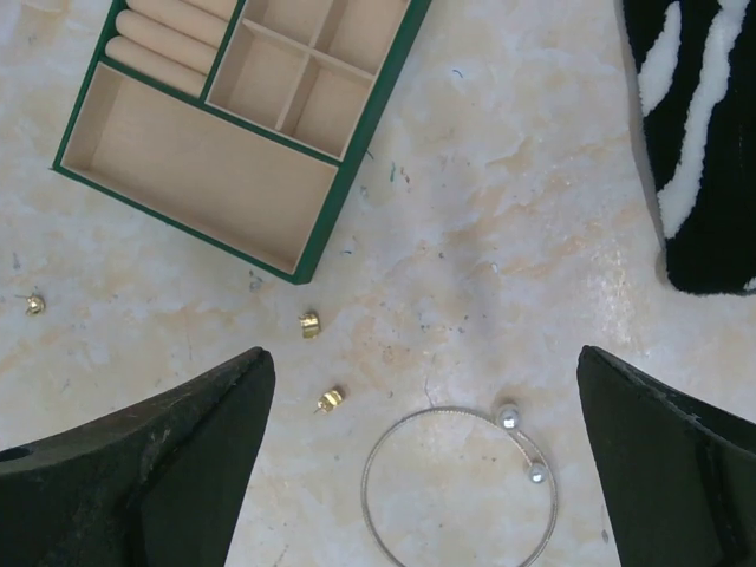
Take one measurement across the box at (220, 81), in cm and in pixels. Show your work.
True size ≈ 15.8 cm
Edge pixels: (103, 31), (368, 145)
Size in pixels = √((368 - 103)² + (145 - 31)²) = 288 px
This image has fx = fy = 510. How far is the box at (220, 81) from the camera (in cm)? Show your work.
Depth = focal length × true size / size in pixels = 510 × 15.8 / 288 = 28.0 cm
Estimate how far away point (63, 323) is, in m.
0.311
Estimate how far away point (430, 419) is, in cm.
29.1
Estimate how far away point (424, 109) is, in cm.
28.2
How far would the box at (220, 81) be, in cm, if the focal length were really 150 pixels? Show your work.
Depth = focal length × true size / size in pixels = 150 × 15.8 / 288 = 8.2 cm
